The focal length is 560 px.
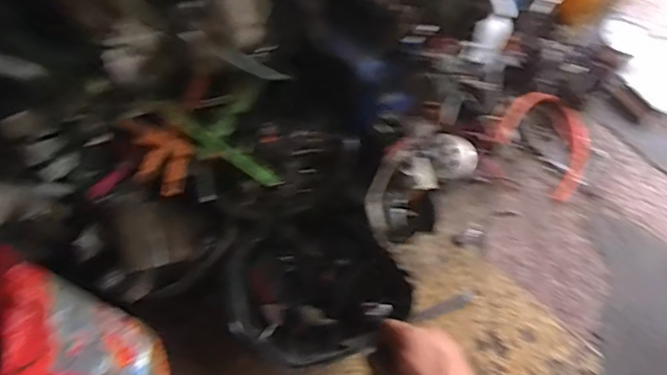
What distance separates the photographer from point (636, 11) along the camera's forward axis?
5.191 feet

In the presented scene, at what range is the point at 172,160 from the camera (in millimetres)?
1174

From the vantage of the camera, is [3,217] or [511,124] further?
[511,124]

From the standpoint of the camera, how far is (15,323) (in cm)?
92.1

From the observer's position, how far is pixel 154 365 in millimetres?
1225

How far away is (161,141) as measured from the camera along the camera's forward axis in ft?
3.863

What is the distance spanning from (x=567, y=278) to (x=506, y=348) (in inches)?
9.46

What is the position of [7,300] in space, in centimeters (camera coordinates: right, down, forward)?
(-50.6, 17.6, 93.1)

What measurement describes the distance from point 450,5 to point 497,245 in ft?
2.379

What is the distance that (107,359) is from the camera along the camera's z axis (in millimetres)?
1098

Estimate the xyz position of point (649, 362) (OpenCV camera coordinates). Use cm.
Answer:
(83.2, 46.0, 142.2)

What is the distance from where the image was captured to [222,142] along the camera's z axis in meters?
1.206

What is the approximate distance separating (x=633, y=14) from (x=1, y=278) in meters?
1.667

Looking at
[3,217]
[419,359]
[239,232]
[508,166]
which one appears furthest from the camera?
[508,166]

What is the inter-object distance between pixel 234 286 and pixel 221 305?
0.051m

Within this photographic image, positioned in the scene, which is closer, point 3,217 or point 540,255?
point 3,217

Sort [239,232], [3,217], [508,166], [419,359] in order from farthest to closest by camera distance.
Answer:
1. [508,166]
2. [239,232]
3. [3,217]
4. [419,359]

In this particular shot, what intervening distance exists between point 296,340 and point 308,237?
0.775ft

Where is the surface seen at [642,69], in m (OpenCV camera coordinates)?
(0.852, -0.326, 1.487)

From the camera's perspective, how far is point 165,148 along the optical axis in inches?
46.30

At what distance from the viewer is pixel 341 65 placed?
1.205 meters

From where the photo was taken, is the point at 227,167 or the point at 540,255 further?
the point at 540,255

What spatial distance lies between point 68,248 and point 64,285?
0.199 meters
